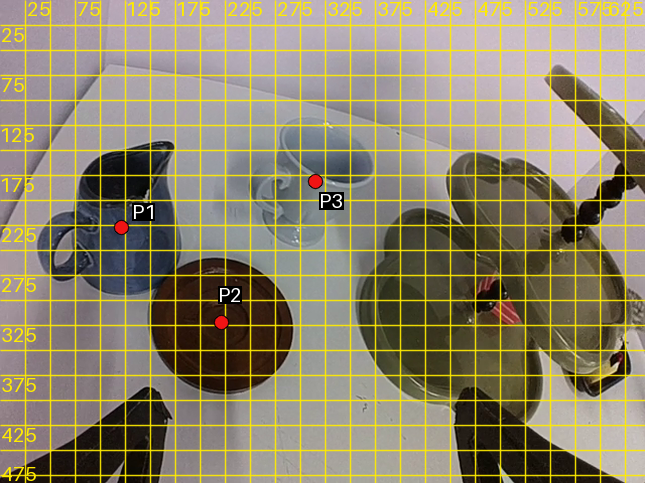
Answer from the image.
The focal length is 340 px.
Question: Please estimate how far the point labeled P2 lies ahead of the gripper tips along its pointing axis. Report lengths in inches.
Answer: ~5.3 inches

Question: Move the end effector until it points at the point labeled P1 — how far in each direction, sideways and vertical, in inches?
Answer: 4.9 inches left; 0.3 inches up

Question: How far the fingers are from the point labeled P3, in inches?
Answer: ~7.4 inches

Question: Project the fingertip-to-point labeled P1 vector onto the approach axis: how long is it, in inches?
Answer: ~4.7 inches

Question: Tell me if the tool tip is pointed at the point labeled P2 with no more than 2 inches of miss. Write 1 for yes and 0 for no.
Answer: 0

